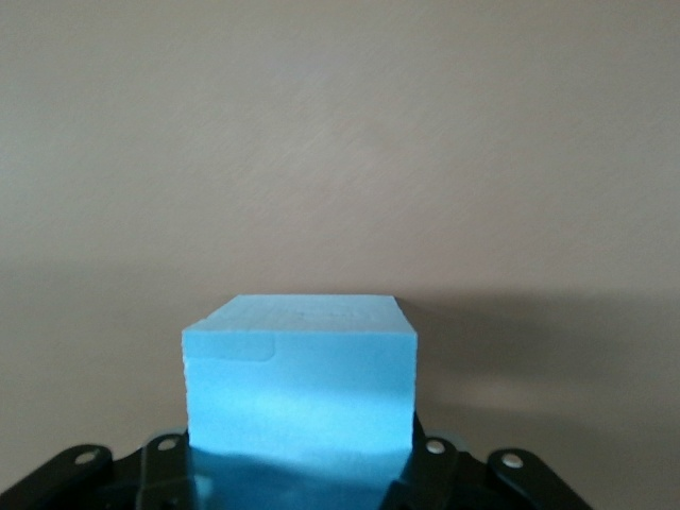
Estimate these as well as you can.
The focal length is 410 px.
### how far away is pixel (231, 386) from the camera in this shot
About 0.109 meters.

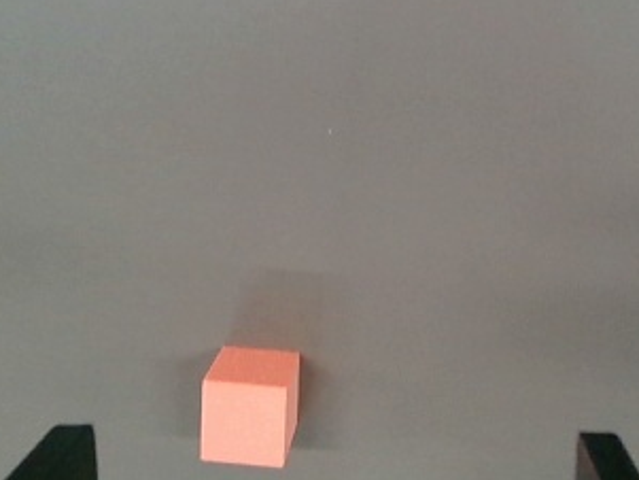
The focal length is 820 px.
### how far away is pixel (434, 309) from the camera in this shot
About 0.624 meters.

